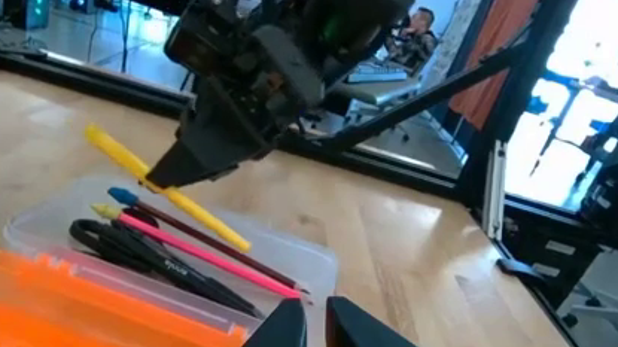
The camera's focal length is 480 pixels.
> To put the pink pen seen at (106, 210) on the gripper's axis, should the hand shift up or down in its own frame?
In the gripper's own frame, pointing straight at the pink pen seen at (106, 210) requires the gripper to move down.
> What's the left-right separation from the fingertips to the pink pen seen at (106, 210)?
For the pink pen seen at (106, 210): 13.6 cm to the left.
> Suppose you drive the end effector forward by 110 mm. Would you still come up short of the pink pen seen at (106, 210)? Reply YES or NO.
YES
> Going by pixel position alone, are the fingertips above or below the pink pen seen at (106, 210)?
In the image, the fingertips are below the pink pen seen at (106, 210).
